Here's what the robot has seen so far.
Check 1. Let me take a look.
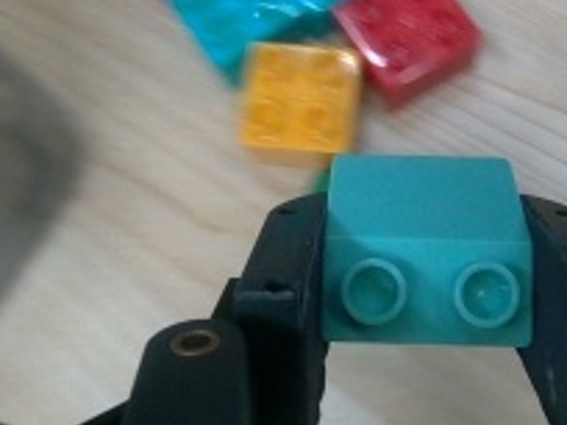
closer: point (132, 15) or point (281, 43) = point (281, 43)
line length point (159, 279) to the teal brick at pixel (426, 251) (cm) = 11.4
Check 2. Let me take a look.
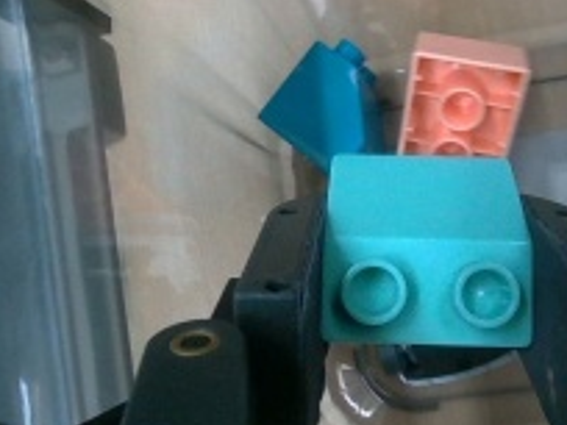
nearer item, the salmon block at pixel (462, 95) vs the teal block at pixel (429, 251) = teal block
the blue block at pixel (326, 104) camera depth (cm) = 16.9
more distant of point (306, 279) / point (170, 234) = point (170, 234)
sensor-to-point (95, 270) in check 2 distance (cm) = 10.3
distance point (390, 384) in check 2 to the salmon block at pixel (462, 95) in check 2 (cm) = 9.7
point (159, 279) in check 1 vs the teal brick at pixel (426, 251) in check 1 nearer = teal brick at pixel (426, 251) in check 1
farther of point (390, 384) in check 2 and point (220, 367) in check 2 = point (390, 384) in check 2
